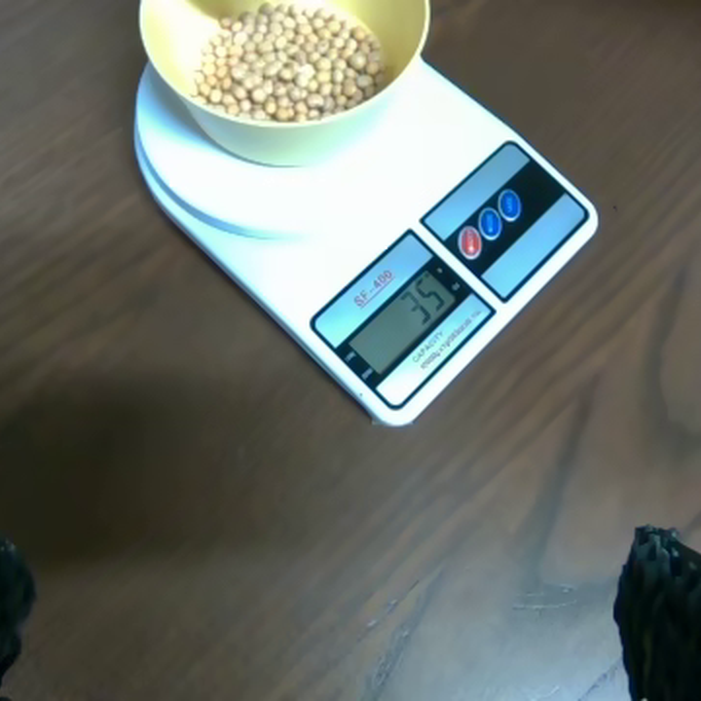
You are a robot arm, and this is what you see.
1. Straight-line distance, gripper fingertips to the scale seen at 472,293?
About 21.3 cm.
